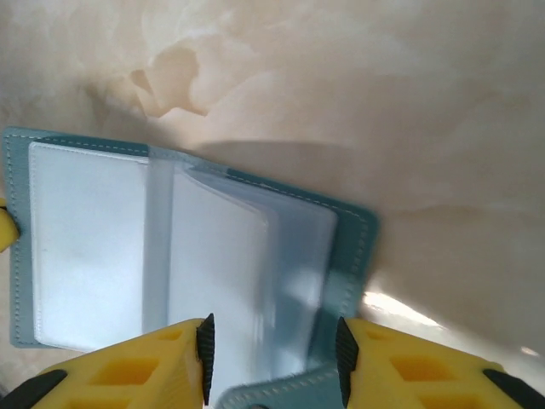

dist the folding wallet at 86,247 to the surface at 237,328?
78 mm
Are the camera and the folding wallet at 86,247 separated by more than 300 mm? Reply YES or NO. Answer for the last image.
NO
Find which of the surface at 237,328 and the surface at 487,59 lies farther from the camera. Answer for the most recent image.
The surface at 237,328
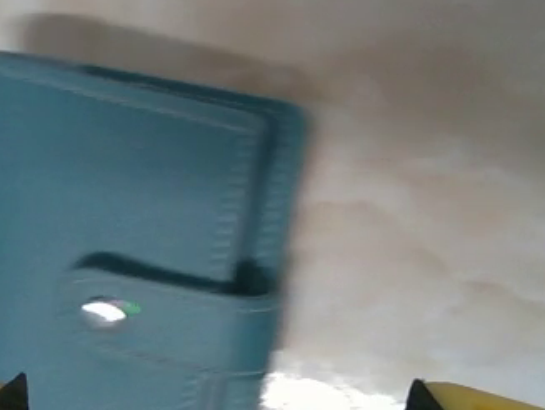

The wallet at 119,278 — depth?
149 mm
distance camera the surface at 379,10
144 mm
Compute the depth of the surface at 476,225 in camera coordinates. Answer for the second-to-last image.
90 mm
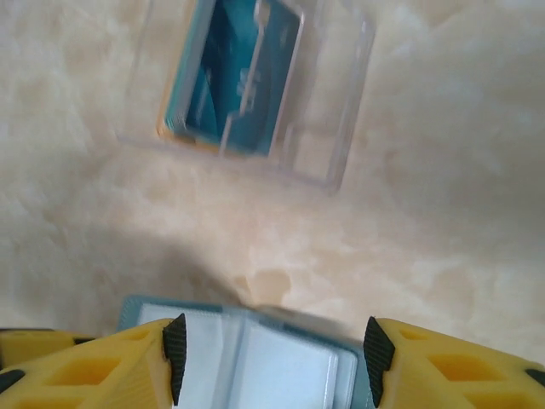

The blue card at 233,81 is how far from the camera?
177 mm
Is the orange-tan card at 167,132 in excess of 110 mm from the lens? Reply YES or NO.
YES
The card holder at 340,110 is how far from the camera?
205 mm
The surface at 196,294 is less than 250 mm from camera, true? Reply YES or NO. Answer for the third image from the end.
YES
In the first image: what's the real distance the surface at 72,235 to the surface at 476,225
152 mm
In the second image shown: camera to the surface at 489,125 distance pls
144 mm
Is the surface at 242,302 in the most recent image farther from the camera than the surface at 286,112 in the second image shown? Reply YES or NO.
YES
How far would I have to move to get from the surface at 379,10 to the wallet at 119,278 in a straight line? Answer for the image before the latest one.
84 mm
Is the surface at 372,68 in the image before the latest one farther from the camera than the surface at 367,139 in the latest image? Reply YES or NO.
NO
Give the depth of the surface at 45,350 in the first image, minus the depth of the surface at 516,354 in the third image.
100 mm
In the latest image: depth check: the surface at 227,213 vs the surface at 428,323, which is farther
The surface at 227,213
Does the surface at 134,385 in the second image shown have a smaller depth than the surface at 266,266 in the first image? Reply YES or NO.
NO
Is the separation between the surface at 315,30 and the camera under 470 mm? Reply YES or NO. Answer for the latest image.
YES
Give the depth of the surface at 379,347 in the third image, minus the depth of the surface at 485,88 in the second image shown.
-61 mm
